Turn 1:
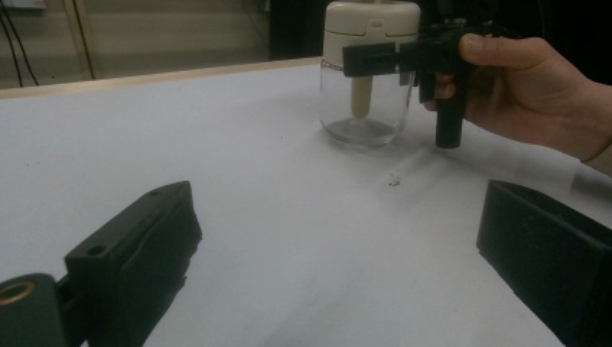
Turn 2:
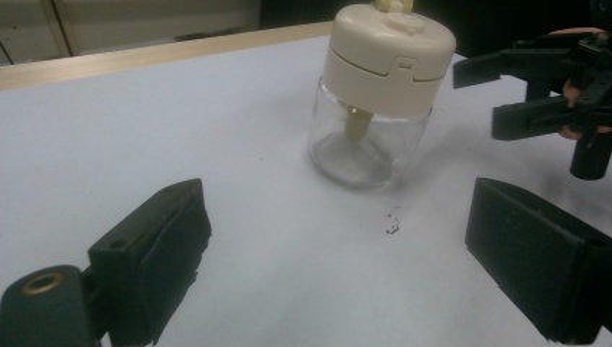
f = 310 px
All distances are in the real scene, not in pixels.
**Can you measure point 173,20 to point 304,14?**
0.617 m

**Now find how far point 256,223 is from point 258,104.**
0.150 m

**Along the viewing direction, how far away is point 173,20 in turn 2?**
1.444 m

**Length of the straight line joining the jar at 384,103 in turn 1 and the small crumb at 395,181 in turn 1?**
0.067 m

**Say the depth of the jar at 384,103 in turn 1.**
0.267 m

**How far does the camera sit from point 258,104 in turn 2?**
0.316 m

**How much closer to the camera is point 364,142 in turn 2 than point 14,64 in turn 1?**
0.861 m

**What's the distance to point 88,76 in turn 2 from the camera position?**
0.304 m

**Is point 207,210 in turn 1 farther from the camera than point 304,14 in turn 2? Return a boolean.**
false

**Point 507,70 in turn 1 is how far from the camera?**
0.247 m

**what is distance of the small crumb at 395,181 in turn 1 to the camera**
0.267 m

